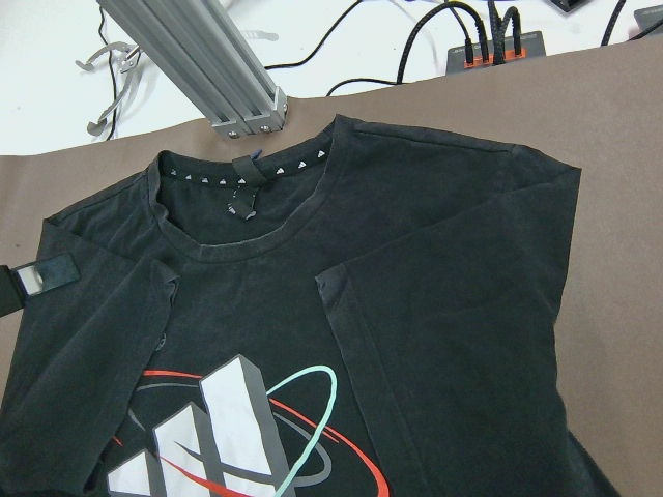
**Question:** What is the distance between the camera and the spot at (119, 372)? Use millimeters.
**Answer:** 396 millimeters from the camera.

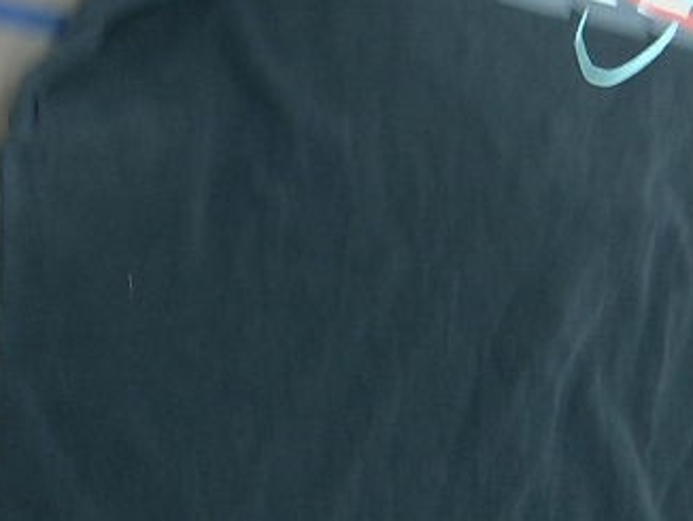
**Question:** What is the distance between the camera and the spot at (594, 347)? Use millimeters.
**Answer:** 445 millimeters from the camera.

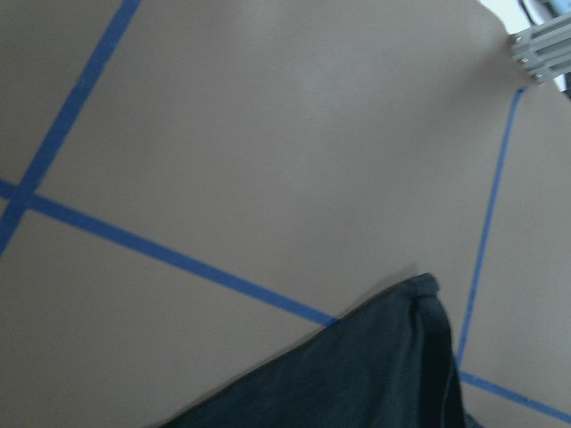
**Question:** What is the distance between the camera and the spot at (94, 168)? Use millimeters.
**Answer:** 263 millimeters from the camera.

